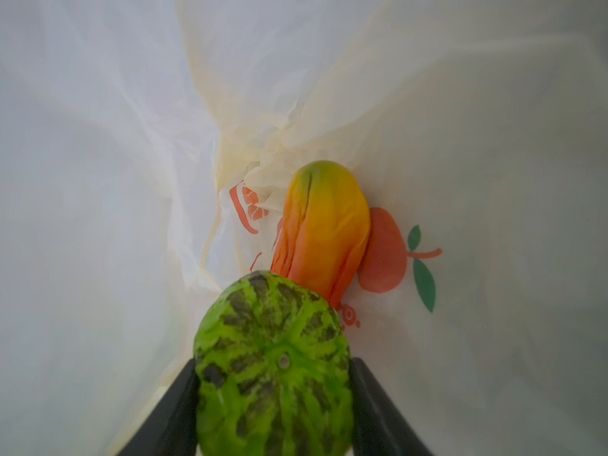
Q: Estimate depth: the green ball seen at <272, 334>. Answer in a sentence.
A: In camera coordinates, the green ball seen at <272, 334> has a depth of 8 centimetres.
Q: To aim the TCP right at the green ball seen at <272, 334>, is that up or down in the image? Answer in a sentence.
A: To be aimed dead at the green ball seen at <272, 334>, I should move in my camera view up.
